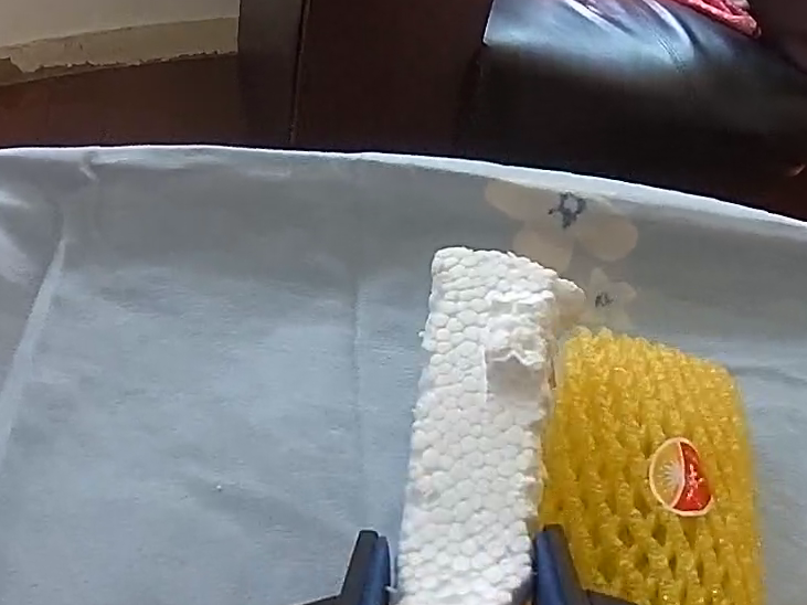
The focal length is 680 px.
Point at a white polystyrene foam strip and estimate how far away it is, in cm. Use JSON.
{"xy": [480, 448], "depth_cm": 12.7}
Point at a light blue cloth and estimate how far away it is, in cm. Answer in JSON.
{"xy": [83, 404], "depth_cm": 14.1}
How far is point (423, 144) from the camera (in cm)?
69.7
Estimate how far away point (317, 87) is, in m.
0.608
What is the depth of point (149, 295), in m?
0.163
